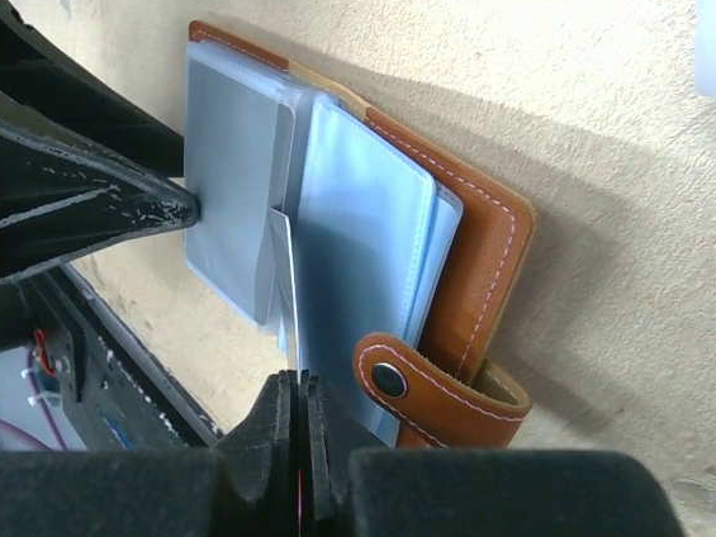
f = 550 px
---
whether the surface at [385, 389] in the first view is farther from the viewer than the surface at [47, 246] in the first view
No

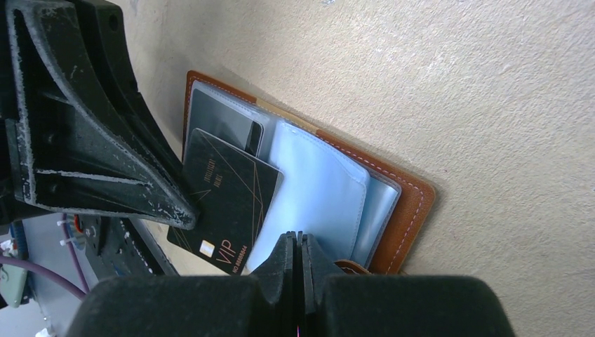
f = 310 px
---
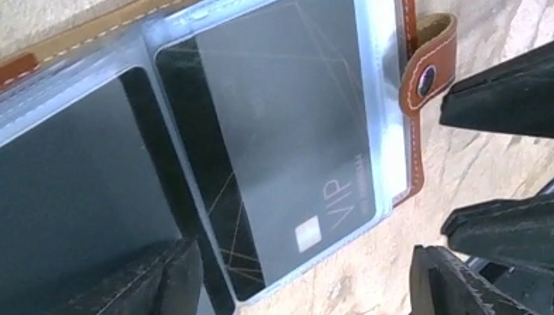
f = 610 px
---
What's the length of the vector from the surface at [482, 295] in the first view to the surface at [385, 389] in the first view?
~32 mm

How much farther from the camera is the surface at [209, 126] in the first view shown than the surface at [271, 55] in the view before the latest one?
35 mm

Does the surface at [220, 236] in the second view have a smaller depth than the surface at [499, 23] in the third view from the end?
No

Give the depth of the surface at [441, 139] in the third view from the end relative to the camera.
~151 mm

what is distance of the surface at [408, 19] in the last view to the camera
~184 mm

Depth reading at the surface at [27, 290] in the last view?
~131 mm

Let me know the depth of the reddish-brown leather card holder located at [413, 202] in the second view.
~119 mm

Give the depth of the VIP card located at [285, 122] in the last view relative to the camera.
~161 mm

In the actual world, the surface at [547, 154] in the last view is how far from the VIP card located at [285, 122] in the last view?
~215 mm

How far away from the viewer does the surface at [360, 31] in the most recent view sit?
~168 mm

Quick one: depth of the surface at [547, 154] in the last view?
~319 mm

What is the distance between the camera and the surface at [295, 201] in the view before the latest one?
~152 mm

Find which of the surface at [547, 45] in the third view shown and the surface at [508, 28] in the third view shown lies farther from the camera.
The surface at [508, 28] in the third view shown

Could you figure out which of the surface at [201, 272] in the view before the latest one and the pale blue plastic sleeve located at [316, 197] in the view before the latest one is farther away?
The surface at [201, 272] in the view before the latest one

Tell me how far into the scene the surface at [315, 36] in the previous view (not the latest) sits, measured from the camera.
~138 mm

